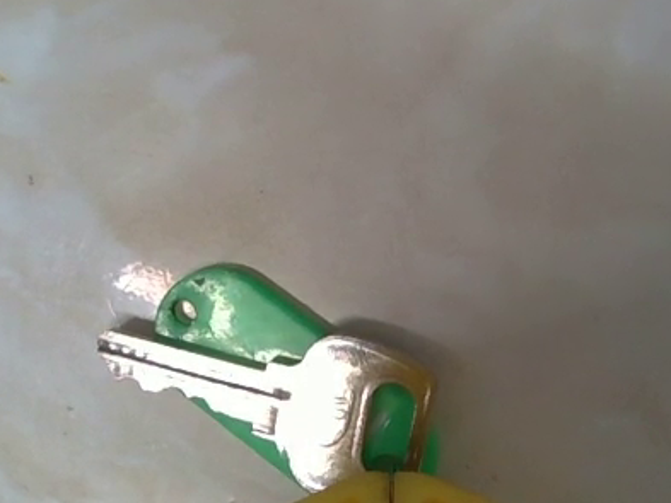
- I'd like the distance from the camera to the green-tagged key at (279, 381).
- about 4.0 in
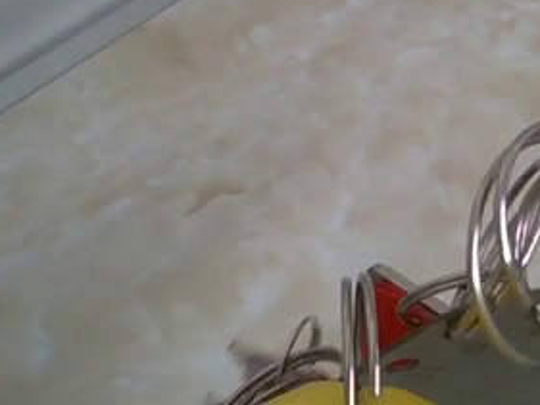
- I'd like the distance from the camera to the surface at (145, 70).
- about 15.6 in
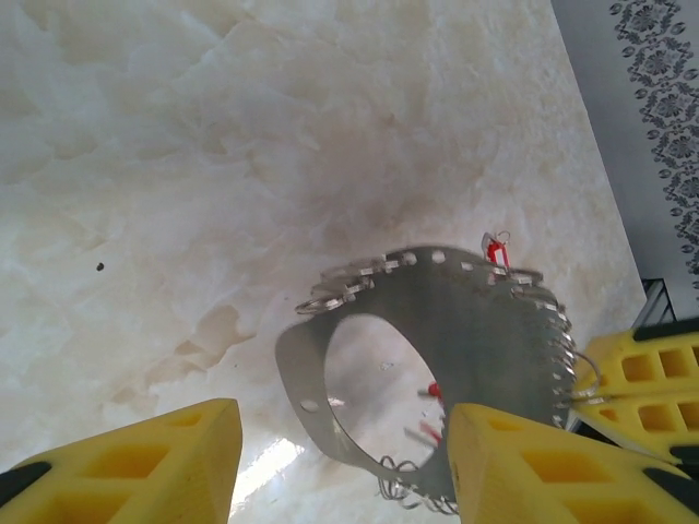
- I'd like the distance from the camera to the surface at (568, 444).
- about 2.8 in
